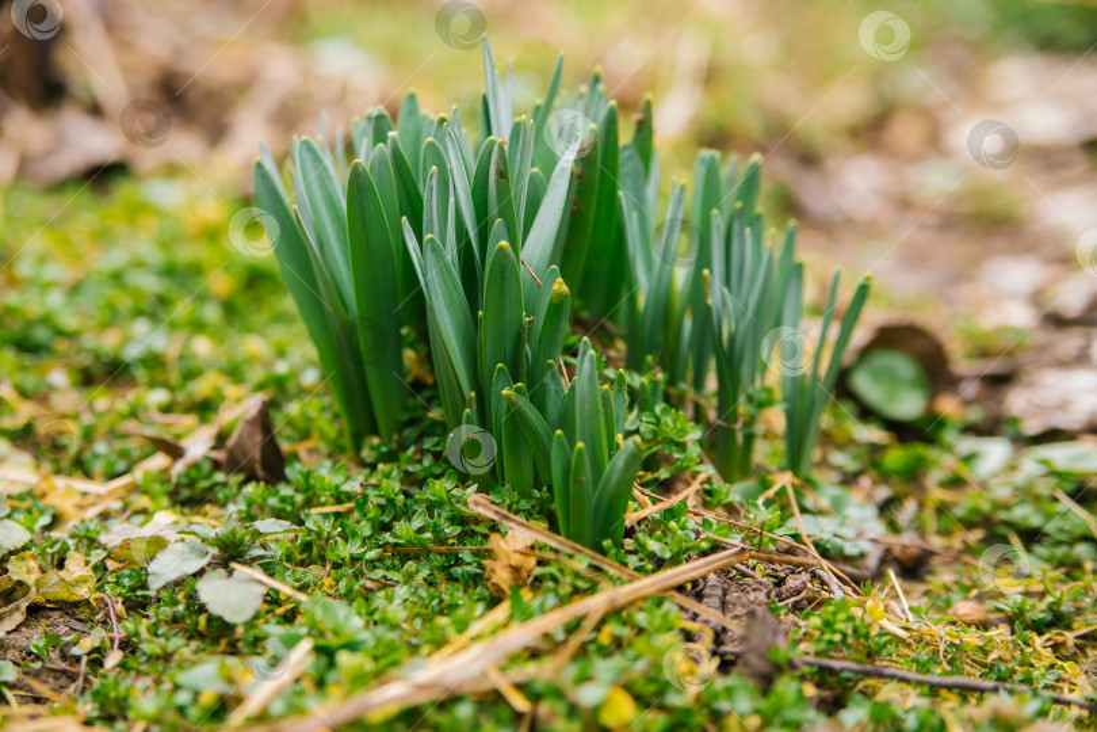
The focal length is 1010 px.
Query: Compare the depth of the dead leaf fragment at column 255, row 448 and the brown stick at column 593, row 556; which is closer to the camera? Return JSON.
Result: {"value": "brown stick"}
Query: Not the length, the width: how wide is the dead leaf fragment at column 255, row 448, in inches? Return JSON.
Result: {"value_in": 0.7}
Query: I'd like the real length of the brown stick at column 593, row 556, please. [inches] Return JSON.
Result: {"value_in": 3.1}
